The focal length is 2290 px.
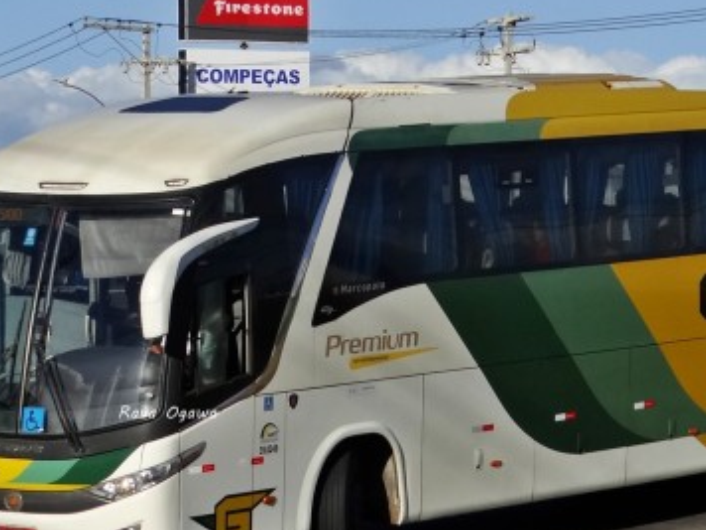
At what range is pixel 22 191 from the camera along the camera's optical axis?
15.6m

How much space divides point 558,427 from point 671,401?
140cm

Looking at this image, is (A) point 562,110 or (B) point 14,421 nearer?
(B) point 14,421

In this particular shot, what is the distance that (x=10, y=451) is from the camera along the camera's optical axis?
1507 centimetres

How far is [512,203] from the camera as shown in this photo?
1741 centimetres

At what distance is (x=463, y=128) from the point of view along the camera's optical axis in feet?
56.3

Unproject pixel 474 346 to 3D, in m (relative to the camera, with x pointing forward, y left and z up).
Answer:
(17.05, -0.91, -0.60)

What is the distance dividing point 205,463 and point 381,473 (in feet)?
6.27

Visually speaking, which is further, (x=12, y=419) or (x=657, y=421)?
(x=657, y=421)

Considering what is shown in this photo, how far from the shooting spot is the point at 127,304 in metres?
14.9

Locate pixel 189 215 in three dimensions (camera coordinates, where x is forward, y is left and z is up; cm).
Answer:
(1511, 107, 32)

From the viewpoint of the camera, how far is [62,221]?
15.3 metres

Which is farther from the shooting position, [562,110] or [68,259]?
[562,110]

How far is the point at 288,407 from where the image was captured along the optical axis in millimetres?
15618

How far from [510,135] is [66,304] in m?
4.14

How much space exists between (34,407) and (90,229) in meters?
1.23

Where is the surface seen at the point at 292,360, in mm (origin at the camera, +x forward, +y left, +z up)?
(15644, 411, -648)

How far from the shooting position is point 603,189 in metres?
18.1

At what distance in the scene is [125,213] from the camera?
50.0 ft

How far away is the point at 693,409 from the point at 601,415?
118 centimetres

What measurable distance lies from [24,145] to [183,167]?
1.45 metres
